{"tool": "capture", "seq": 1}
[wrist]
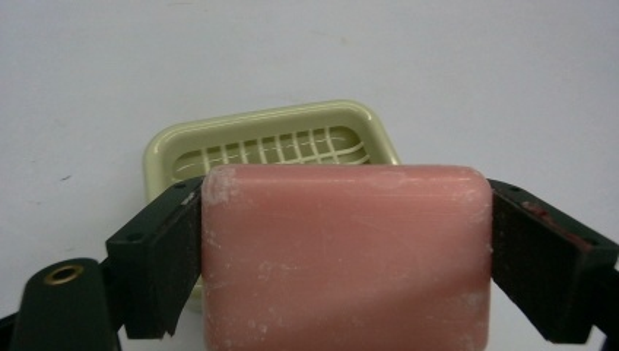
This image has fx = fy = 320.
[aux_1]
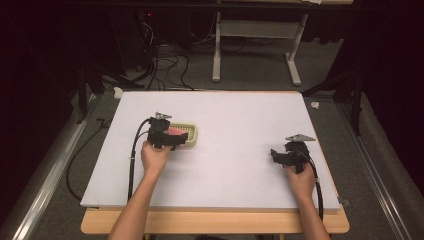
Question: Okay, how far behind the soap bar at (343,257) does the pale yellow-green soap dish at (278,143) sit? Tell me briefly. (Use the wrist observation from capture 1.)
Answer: The gap is 10.1 cm.

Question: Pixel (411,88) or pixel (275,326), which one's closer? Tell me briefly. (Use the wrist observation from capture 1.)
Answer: It's pixel (275,326).

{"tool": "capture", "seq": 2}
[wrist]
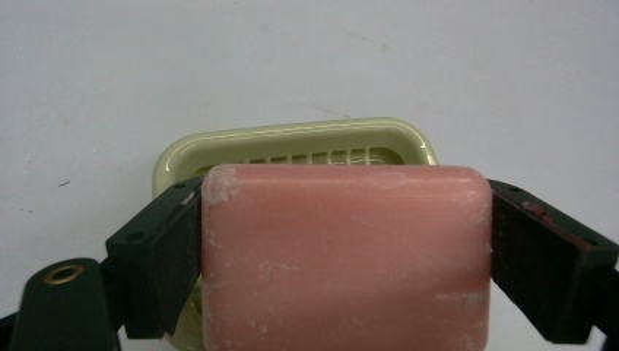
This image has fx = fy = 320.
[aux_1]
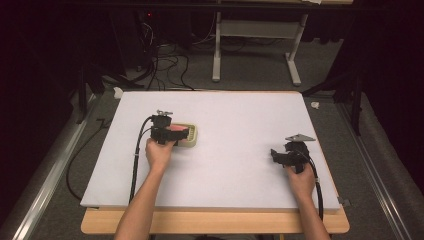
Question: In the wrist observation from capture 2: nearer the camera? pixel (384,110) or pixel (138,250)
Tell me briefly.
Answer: Should be pixel (138,250).

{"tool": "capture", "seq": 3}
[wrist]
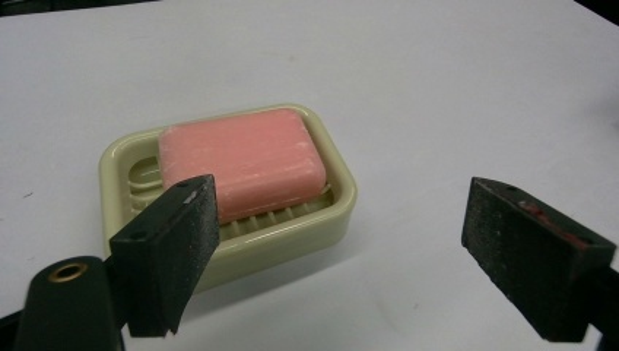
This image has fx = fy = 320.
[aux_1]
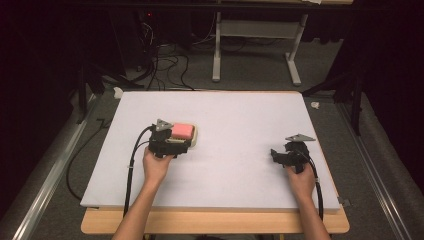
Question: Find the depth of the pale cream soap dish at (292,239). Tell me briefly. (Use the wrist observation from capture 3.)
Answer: Estimated at 15.5 cm.

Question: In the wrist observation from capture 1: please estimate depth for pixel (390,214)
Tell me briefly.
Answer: I'd estimate 7.5 cm.

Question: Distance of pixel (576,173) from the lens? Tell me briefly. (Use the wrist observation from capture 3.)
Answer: Depth: 24.0 cm.

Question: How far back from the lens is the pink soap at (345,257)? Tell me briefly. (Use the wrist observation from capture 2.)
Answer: 7.5 cm.

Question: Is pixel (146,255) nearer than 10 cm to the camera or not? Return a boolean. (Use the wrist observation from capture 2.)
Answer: True

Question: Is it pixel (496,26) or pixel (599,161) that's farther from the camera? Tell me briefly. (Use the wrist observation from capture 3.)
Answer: Probably pixel (496,26).

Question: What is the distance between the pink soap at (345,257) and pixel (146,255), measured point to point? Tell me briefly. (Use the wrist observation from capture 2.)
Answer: 4.2 cm or so.

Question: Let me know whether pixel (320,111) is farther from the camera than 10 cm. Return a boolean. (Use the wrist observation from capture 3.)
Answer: True

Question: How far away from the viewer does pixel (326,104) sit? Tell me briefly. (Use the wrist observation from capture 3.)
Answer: It's 24.7 cm away.

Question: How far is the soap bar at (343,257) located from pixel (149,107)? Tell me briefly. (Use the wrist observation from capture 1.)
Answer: Roughly 17.2 cm in a straight line.

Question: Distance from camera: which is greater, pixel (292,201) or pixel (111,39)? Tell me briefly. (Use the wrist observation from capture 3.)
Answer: It would be pixel (111,39).

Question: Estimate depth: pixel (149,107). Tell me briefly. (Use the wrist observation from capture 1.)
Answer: Around 19.4 cm.

